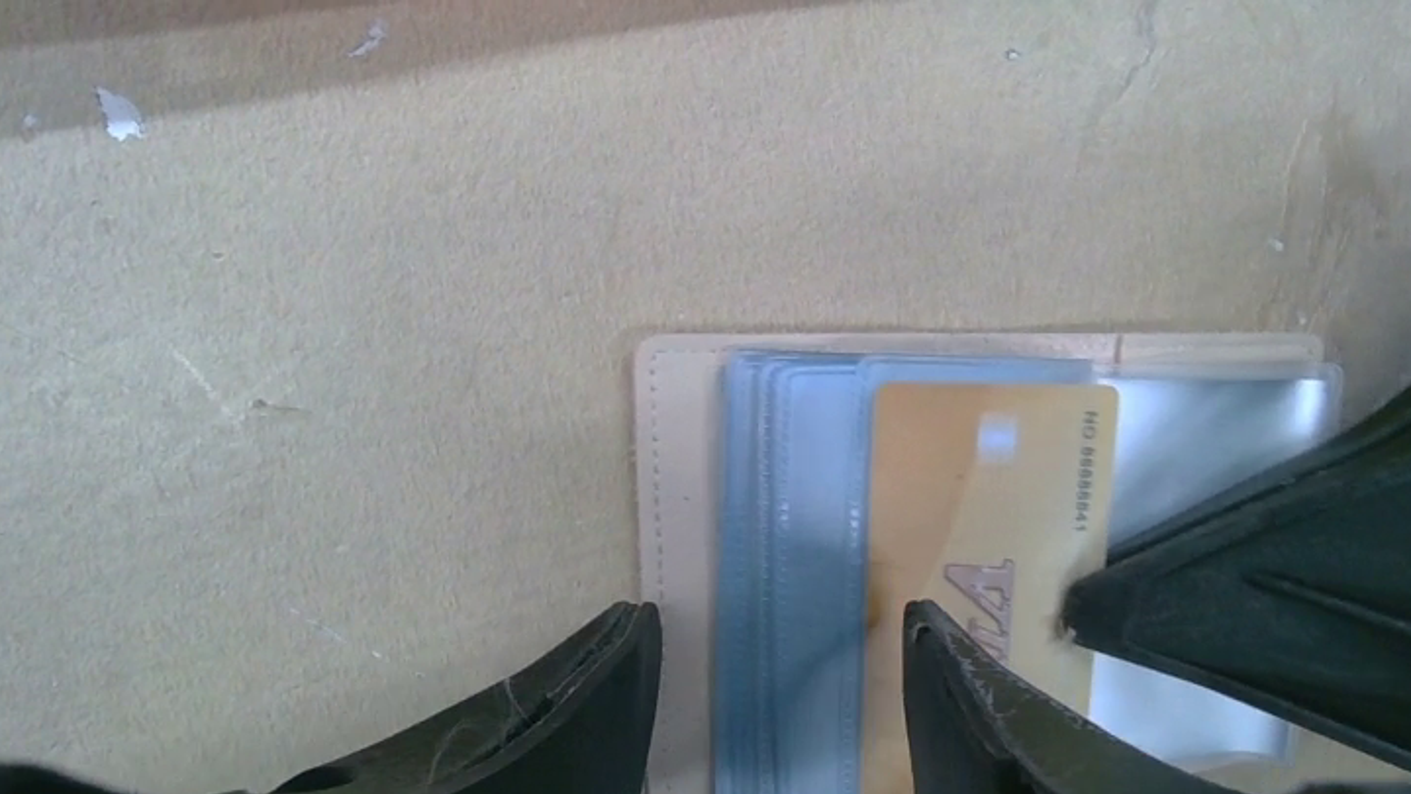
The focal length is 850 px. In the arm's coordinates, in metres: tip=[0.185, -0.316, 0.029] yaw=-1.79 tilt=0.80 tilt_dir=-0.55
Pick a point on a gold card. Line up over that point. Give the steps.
Gold card: at (990, 451)
Where the gripper would land: (768, 612)
Offset right in the image ≈ 0.043 m
Offset up in the image ≈ 0.029 m
Image right, in the arm's axes = (cos(yaw), sin(yaw)) = (cos(-1.79), sin(-1.79)) = (-0.217, -0.976)
Image up, in the arm's axes = (-sin(yaw), cos(yaw)) = (0.976, -0.217)
Move = offset right · image right + offset up · image up = 0.043 · (-0.217, -0.976) + 0.029 · (0.976, -0.217) = (0.019, -0.048) m
New position = tip + move = (0.185, -0.316) + (0.019, -0.048) = (0.204, -0.364) m
Length of the move = √(0.019² + (-0.048)²) = 0.052 m
Lined up before moving (within 0.02 m)? 0.052 ≥ 0.02, so no
